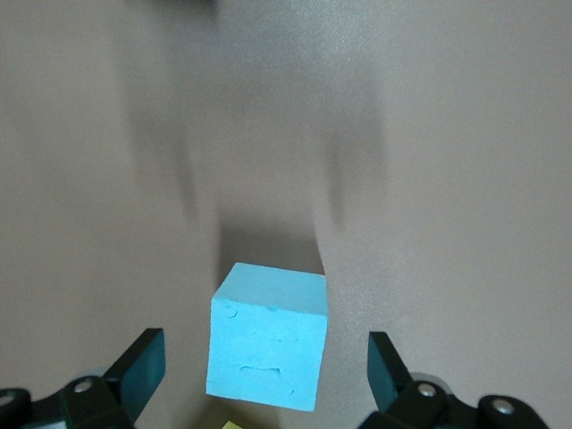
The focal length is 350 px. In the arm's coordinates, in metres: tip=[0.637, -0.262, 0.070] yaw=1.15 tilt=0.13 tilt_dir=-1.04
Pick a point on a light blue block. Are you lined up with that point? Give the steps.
Light blue block: pixel (269, 312)
Going straight down, the gripper lands at: (271, 331)
Offset right in the image ≈ -0.001 m
Offset up in the image ≈ 0.010 m
Image right, in the arm's axes = (cos(yaw), sin(yaw)) = (cos(1.15), sin(1.15)) = (0.408, 0.913)
Image up, in the arm's axes = (-sin(yaw), cos(yaw)) = (-0.913, 0.408)
Move = offset right × image right + offset up × image up = -0.001 × (0.408, 0.913) + 0.010 × (-0.913, 0.408) = (-0.010, 0.003) m
Goal = tip + move = (0.637, -0.262) + (-0.010, 0.003) = (0.627, -0.259) m
Length of the move = √((-0.010)² + 0.003²) = 0.010 m
Lined up (within 0.02 m)? 0.010 < 0.02, so yes
